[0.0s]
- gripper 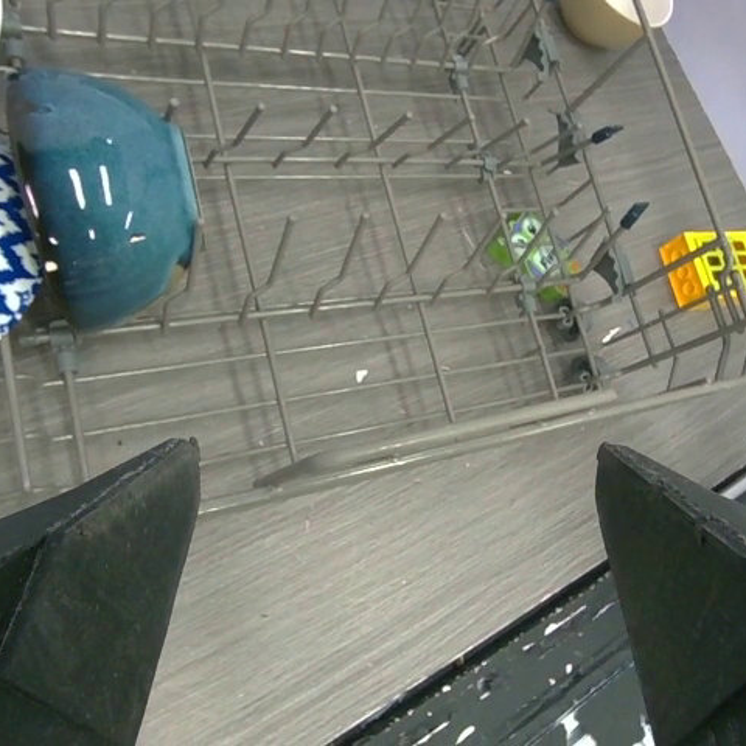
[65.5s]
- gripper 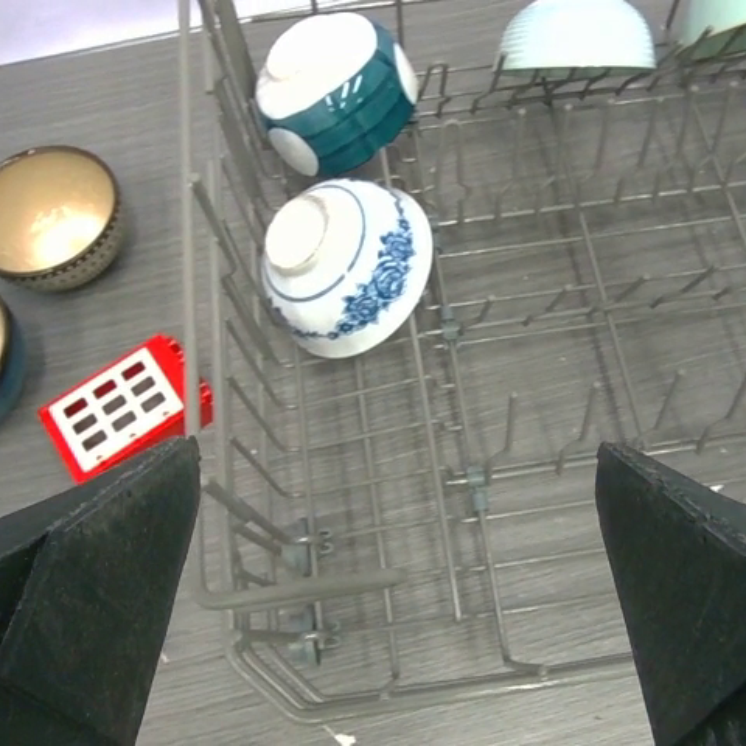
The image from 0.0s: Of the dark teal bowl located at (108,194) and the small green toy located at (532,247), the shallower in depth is the dark teal bowl.
